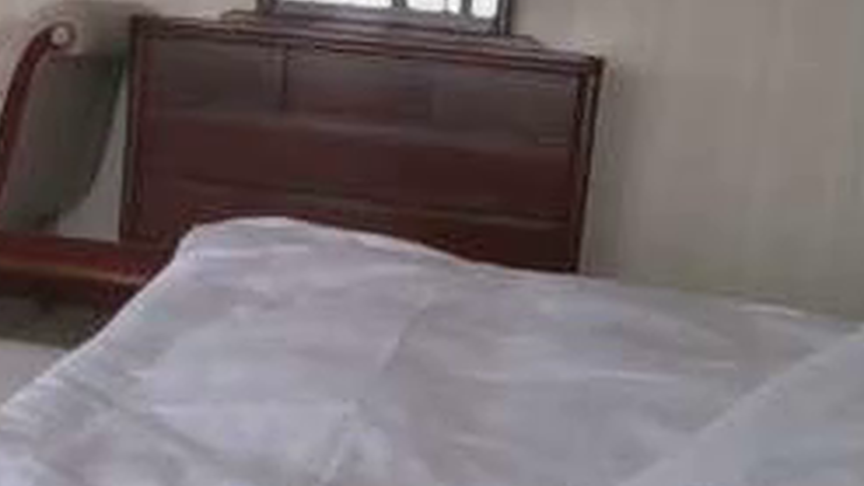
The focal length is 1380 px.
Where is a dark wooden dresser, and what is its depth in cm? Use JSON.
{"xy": [445, 141], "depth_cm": 334.6}
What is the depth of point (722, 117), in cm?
369.4
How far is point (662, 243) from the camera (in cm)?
376.4
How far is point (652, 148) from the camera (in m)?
3.737
